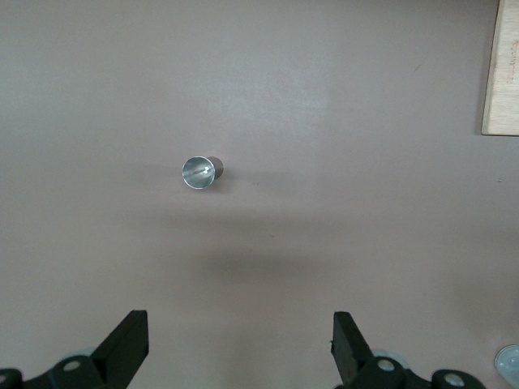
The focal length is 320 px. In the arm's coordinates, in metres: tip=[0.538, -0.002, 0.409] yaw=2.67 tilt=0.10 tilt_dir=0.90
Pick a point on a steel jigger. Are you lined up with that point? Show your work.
Steel jigger: pixel (200, 172)
Going straight down, the gripper lands at: (261, 189)
Error right in the image ~ -0.086 m
Error up in the image ~ 0.044 m
Image right, in the arm's axes = (cos(yaw), sin(yaw)) = (cos(2.67), sin(2.67)) = (-0.891, 0.454)
Image up, in the arm's axes = (-sin(yaw), cos(yaw)) = (-0.454, -0.891)
Move = error right * image right + error up * image up = -0.086 * (-0.891, 0.454) + 0.044 * (-0.454, -0.891) = (0.057, -0.078) m
New position = tip + move = (0.538, -0.002) + (0.057, -0.078) = (0.595, -0.080) m
Distance to move = sqrt(0.057**2 + (-0.078)**2) = 0.097 m
Lined up (within 0.02 m)? 0.097 >= 0.02, so no
